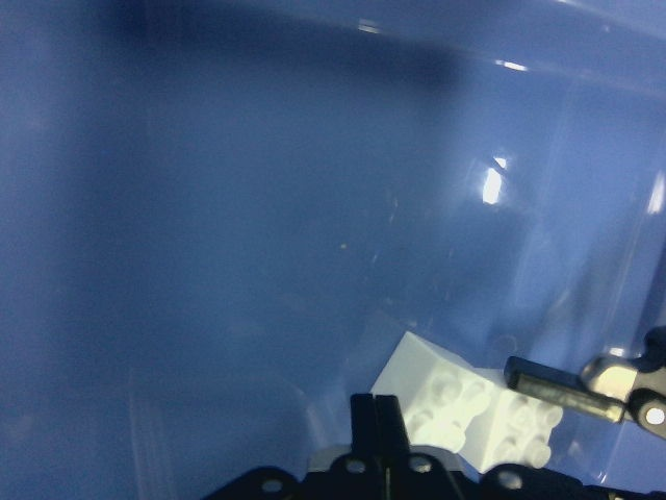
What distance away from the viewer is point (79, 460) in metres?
0.131

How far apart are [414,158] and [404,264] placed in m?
0.035

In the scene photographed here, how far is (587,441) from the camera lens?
10.04 inches

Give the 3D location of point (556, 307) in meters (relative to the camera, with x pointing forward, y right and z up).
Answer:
(0.206, 0.094, -0.024)

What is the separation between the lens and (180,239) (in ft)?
0.410

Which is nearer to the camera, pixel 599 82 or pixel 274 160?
pixel 274 160

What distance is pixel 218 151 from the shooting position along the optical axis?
123 mm

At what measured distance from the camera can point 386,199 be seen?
0.493 feet

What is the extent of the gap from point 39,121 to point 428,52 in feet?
0.333

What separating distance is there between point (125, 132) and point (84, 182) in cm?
1.5

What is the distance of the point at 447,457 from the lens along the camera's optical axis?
0.134 metres

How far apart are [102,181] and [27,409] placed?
61mm

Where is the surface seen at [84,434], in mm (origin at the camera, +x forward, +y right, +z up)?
(130, -68, -49)

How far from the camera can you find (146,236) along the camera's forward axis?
121 mm

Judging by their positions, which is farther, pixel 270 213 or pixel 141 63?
pixel 270 213

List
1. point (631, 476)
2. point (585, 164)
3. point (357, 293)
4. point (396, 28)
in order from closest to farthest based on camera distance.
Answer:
point (396, 28), point (357, 293), point (585, 164), point (631, 476)

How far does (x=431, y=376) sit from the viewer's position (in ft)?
0.525

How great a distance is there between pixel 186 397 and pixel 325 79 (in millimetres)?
98

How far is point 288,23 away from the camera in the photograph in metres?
0.119

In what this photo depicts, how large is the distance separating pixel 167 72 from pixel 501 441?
6.30 inches

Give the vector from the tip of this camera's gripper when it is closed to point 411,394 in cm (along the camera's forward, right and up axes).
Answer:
(0.1, 1.3, 1.0)

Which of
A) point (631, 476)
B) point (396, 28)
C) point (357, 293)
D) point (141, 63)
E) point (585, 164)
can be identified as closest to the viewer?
point (141, 63)

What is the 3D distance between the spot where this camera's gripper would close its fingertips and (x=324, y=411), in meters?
0.018

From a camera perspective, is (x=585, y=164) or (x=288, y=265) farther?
(x=585, y=164)

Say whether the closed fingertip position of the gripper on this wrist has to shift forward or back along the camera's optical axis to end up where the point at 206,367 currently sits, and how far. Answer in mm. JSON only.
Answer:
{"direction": "back", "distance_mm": 20}

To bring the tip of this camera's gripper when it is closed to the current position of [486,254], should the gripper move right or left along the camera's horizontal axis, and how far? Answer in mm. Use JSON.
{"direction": "right", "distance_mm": 43}

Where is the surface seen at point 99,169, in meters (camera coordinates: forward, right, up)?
(0.112, -0.055, 0.019)
